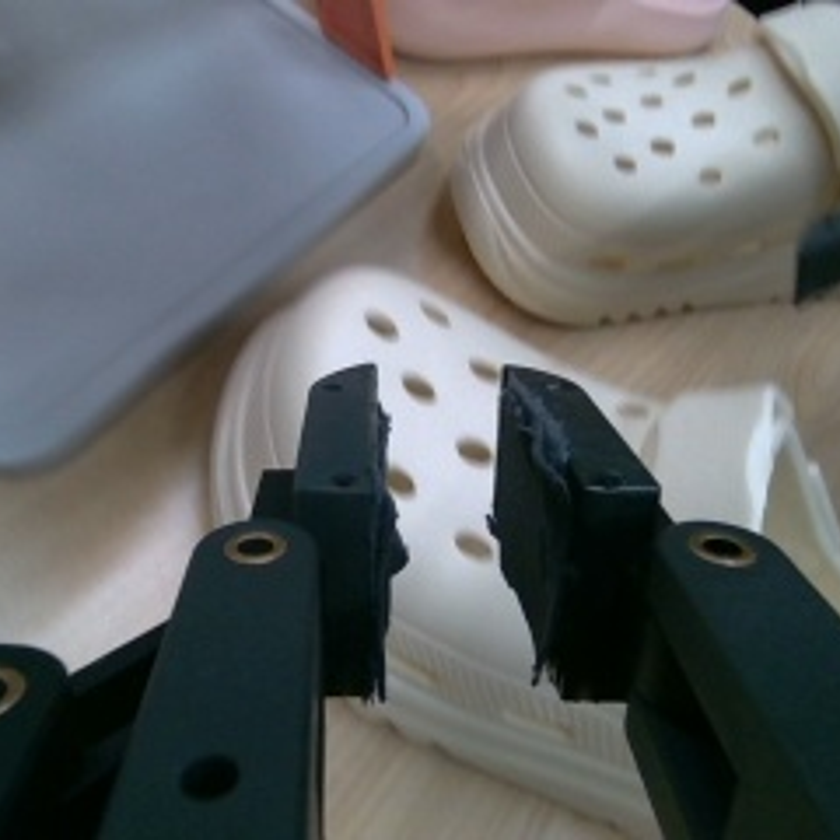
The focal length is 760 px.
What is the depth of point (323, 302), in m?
0.205
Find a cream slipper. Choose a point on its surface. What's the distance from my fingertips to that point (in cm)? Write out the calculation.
Where the fingertips would meet: pixel (433, 463), depth ≈ 11.2 cm
Cream slipper: pixel (645, 180), depth ≈ 27.0 cm
Forward = object depth - fingertip depth = 27.0 - 11.2 = 15.8 cm
Right of the fingertips ≈ 9.1 cm
Down from the fingertips ≈ -9.2 cm
Total distance = √(forward² + right² + down²) = √(15.8² + 9.1² + (-9.2)²) = 20.4 cm
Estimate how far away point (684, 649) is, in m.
0.064
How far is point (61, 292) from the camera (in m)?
0.245
